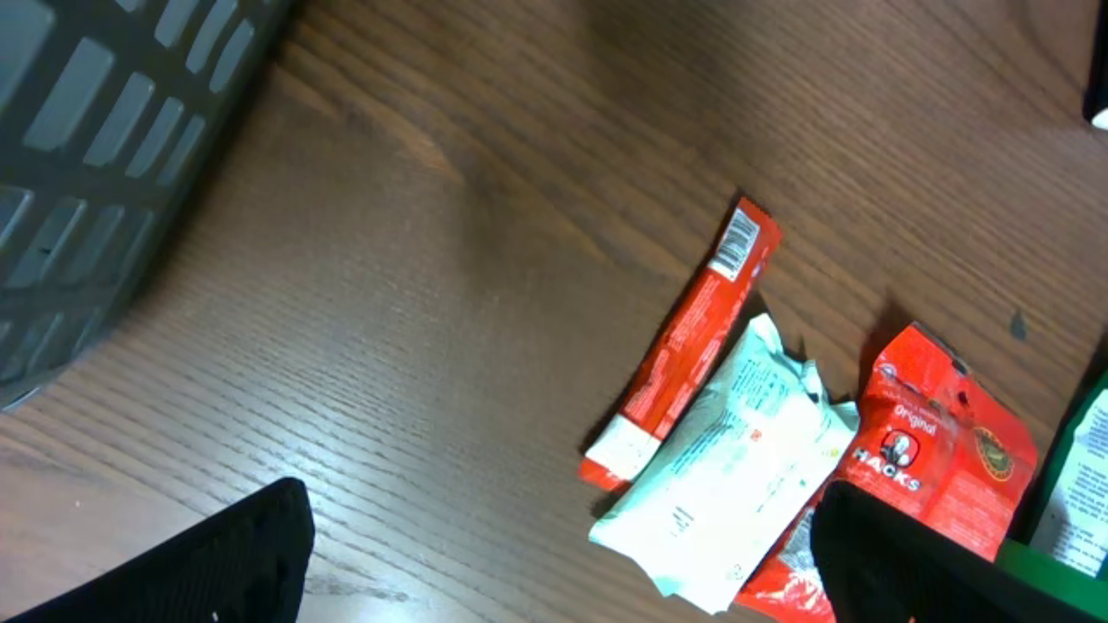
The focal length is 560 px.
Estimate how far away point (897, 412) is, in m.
0.27
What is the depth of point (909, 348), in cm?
28.0
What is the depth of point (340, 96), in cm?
24.3
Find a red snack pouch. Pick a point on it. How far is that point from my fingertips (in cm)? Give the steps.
Where the fingertips would meet: at (552, 512), depth: about 9.5 cm
Red snack pouch: at (682, 355), depth: about 26.8 cm
Forward = object depth - fingertip depth = 26.8 - 9.5 = 17.3 cm
Right of the fingertips: about 6.0 cm
Down from the fingertips: about -1.3 cm
Distance = sqrt(forward^2 + right^2 + down^2) = sqrt(17.3^2 + 6.0^2 + (-1.3)^2) = 18.4 cm
